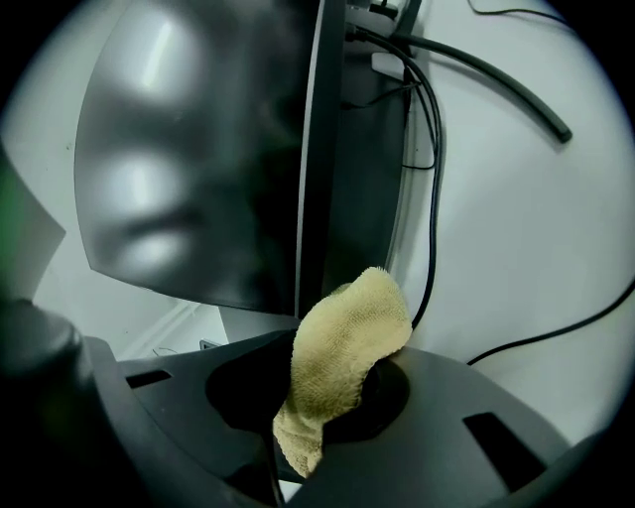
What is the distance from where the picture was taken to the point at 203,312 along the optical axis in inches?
90.57

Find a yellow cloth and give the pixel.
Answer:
[341,347]
